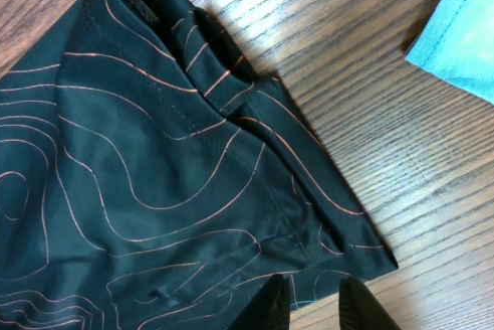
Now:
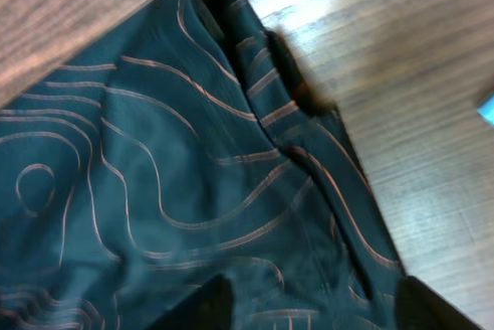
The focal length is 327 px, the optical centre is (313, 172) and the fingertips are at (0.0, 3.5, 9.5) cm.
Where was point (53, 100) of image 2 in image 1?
[10, 106]
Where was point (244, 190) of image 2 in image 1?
[207, 165]
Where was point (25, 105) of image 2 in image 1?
out of view
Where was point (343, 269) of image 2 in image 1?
[312, 225]
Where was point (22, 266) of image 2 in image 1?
[12, 271]
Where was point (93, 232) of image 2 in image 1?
[74, 228]
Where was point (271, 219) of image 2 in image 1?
[240, 190]
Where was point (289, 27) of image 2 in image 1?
[220, 5]
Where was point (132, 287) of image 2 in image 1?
[121, 275]
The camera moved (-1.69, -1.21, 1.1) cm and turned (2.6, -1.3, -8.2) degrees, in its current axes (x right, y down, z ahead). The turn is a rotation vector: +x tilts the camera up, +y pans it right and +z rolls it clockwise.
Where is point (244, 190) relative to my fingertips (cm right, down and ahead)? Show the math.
Match in image 1: (207, 165)
Lens distortion: small
Corrected for the turn = (207, 165) rotated by (-2.6, 1.3, 8.2) degrees = (216, 165)
Shift in x = 216 - 244 = -28 px
Pixels from centre = 216 - 313 = -97 px
Depth = (focal length × move right - pixels from centre × move ahead) / shift = (327 × (-1.69) - (-97) × 1.1) / (-28) = (-552.63 - (-106.7)) / (-28) = -445.93 / (-28) = 15.9 cm
Right of the camera = (x - centre x) × depth / focal length = (244 - 313) × 15.9 / 327 = -3.4 cm
Down from the camera = (y - centre y) × depth / focal length = (190 - 172) × 15.9 / 327 = 0.9 cm
Offset = (right, down, depth) - fingertips = (-3.4, 0.9, 15.9) - (0.0, 3.5, 9.5) = (-3.4, -2.6, 6.4) cm
If I closed now, would that point be between the fingertips? no
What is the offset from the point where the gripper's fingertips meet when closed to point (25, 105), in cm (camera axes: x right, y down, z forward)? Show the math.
Match in image 1: out of view, so can't triangulate
Depth by eye ≈ 15.2 cm
Right of the camera ≈ -13.6 cm
Down from the camera ≈ -3.2 cm
Offset = (right, down, depth) - fingertips = (-13.6, -3.2, 15.2) - (0.0, 3.5, 9.5) = (-13.6, -6.7, 5.7) cm
If I closed now, would that point be between the fingertips? no
